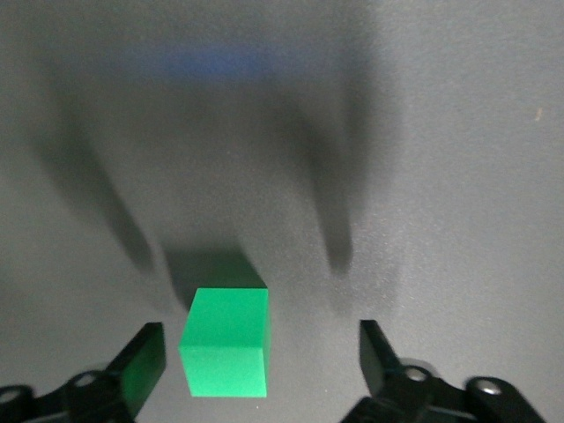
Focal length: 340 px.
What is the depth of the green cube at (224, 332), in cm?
15.3
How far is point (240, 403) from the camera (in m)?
0.217
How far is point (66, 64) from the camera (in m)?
0.114
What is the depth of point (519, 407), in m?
0.090
